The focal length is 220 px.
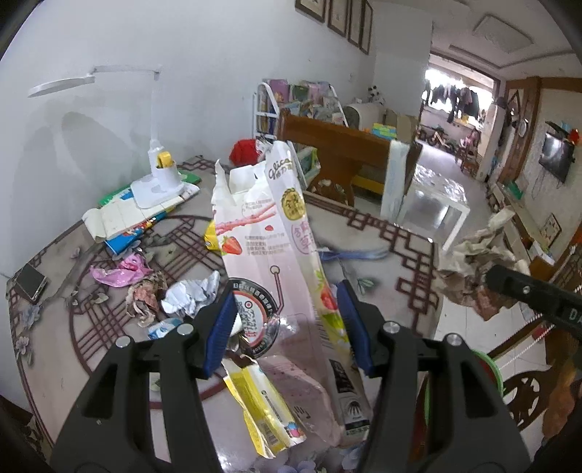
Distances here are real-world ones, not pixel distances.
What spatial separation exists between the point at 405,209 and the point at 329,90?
1.136 meters

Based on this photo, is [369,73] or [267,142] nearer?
[267,142]

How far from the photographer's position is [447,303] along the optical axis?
1.162 m

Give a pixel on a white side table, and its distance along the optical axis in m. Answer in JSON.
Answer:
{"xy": [439, 184], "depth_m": 1.567}

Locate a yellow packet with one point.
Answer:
[262, 404]

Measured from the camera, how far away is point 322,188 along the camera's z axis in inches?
25.75

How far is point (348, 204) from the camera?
629 mm

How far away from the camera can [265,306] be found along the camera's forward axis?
0.093m

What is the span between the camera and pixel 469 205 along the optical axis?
7.567 feet

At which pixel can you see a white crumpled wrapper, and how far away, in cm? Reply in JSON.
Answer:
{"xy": [193, 293], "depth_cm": 29.0}

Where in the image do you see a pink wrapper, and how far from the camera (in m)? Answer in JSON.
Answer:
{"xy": [122, 271], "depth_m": 0.324}

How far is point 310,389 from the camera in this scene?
0.260ft

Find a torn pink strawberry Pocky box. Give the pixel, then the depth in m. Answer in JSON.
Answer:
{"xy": [269, 233], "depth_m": 0.099}

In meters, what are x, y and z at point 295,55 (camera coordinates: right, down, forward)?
(0.036, -1.053, 1.066)

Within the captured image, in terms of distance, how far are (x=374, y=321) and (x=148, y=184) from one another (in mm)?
663

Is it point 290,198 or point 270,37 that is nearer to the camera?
point 290,198

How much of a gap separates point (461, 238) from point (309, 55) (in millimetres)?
2068

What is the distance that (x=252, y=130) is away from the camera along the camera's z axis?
1069 mm

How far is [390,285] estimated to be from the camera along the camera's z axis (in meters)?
0.382

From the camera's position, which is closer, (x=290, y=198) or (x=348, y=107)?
(x=290, y=198)

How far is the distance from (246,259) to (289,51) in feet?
4.506

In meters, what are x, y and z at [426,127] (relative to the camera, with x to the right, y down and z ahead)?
(3.398, -2.515, 4.408)

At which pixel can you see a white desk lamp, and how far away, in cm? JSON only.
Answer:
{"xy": [158, 175], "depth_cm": 49.8}
